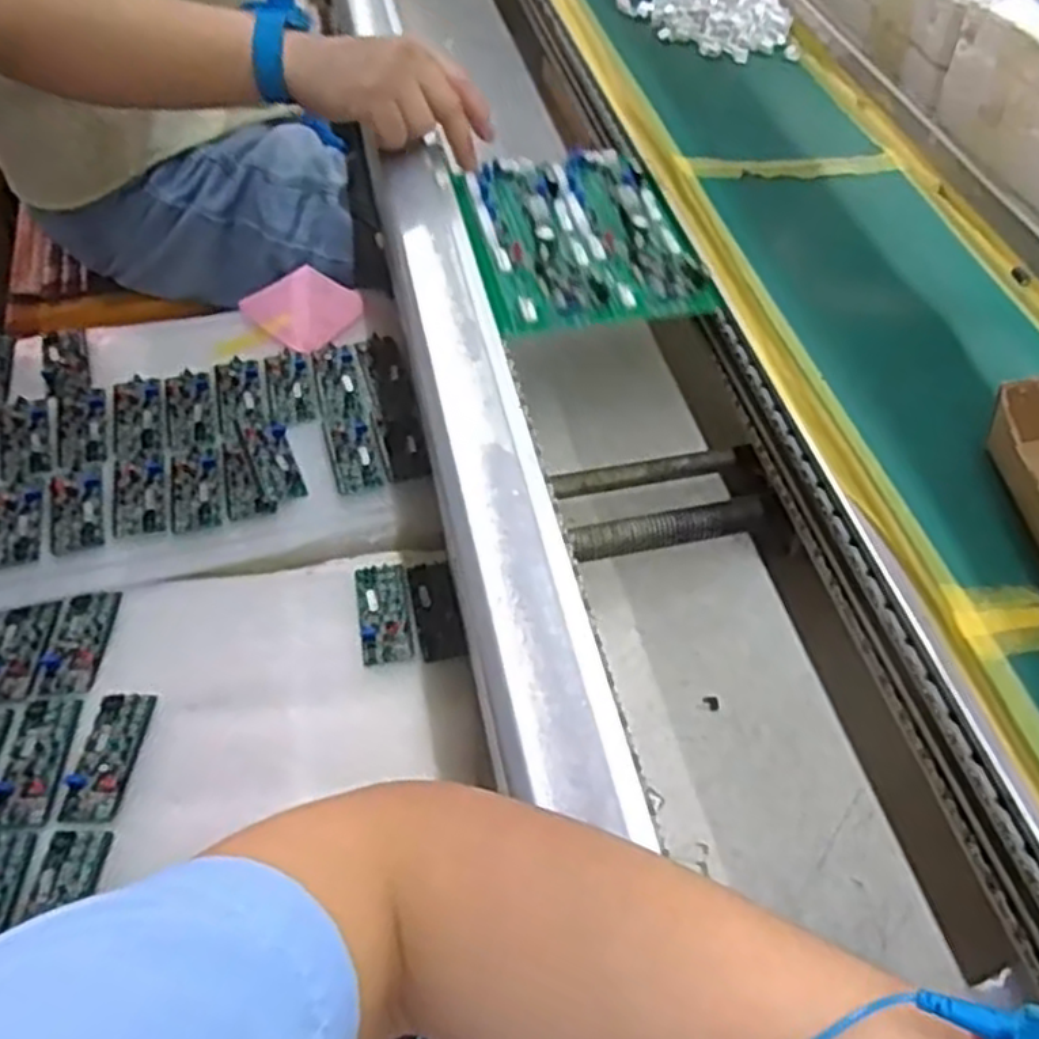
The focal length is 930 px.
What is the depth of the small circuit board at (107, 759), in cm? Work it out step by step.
Edges: (129, 694), (80, 824)
Actual span ≈ 8.6 cm
Apparent span = √((129 − 80)² + (824 − 694)²) = 139 px
Distance = focal length × actual span ÷ apparent span = 930 × 8.6 ÷ 139 = 57.5 cm
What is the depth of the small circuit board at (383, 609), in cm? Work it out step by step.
Edges: (377, 565), (391, 664)
Actual span ≈ 7.0 cm
Apparent span = √((391 − 377)² + (664 − 565)²) = 100 px
Distance = focal length × actual span ÷ apparent span = 930 × 7.0 ÷ 100 = 65.1 cm
